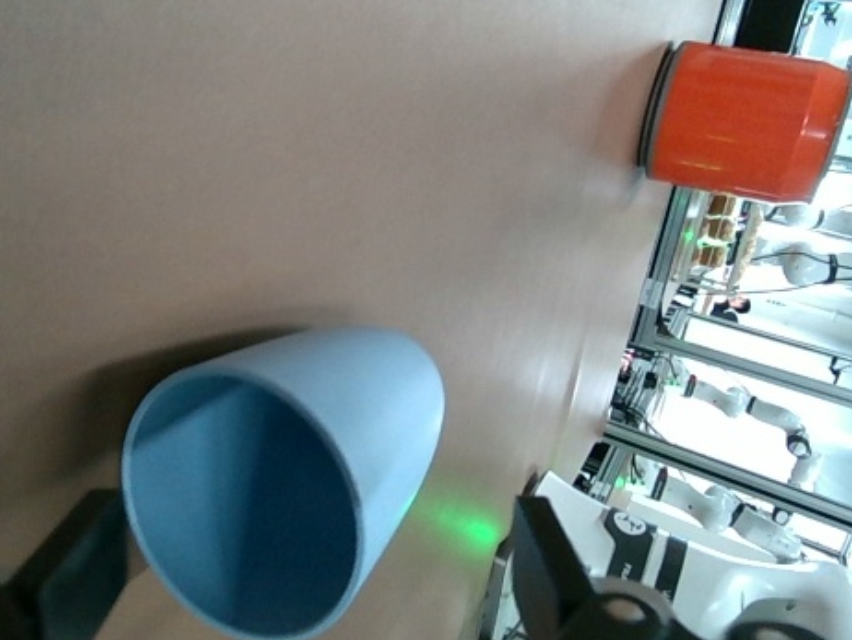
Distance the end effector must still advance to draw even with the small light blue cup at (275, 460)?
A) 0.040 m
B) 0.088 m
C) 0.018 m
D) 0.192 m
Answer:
B
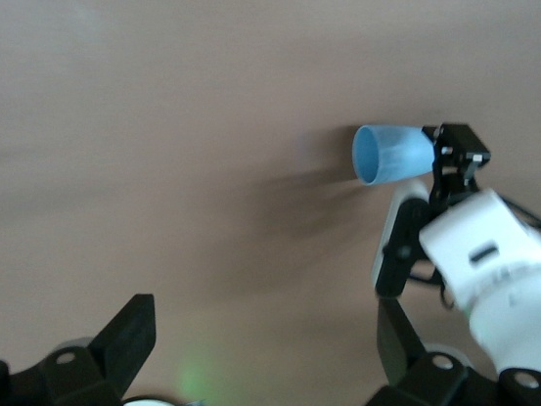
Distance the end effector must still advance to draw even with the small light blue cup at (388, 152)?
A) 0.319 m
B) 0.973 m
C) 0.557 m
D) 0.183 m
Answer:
A
